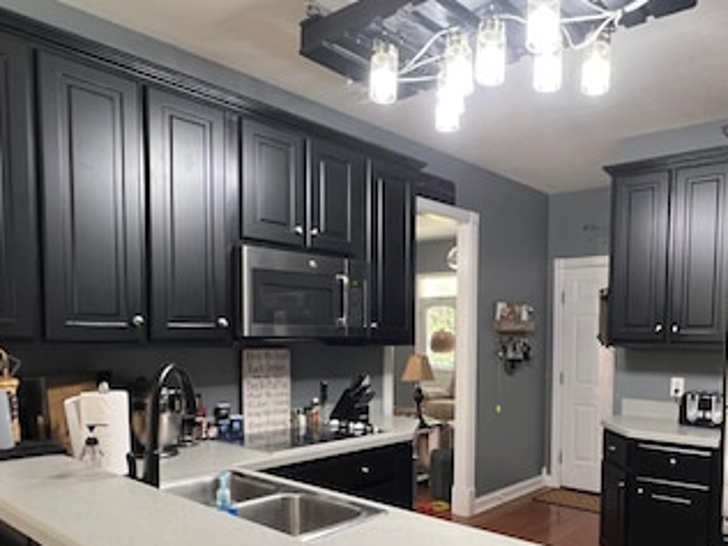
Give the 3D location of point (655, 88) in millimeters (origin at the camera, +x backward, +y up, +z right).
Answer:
(-3190, 955, 1546)

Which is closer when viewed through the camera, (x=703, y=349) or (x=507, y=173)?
(x=703, y=349)

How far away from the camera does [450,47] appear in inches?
83.5

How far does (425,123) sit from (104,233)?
6.93 ft

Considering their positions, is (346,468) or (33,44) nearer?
(33,44)

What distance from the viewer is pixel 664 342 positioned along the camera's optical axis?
139 inches

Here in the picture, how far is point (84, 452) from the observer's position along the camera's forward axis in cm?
210

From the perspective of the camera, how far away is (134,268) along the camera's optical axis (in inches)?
105

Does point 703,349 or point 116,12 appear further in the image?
point 703,349

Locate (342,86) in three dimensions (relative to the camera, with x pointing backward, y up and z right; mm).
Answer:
(-3529, 959, -76)

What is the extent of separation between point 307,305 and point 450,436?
3094 millimetres

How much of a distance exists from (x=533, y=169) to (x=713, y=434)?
253 centimetres

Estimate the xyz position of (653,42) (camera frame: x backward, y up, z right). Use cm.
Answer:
(-271, 100, 129)

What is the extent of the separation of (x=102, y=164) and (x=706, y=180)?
3090 mm

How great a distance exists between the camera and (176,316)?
9.06ft

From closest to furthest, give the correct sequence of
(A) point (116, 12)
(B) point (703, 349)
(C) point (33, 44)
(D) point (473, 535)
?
1. (D) point (473, 535)
2. (C) point (33, 44)
3. (A) point (116, 12)
4. (B) point (703, 349)

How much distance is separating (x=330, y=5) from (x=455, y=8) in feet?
2.10

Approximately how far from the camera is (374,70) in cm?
226

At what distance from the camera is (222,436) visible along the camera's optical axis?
3239mm

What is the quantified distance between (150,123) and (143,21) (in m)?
0.52

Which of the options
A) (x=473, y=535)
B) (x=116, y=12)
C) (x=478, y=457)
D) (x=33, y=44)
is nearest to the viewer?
(x=473, y=535)

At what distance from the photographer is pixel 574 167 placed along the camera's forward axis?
186 inches

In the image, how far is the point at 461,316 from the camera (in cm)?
475
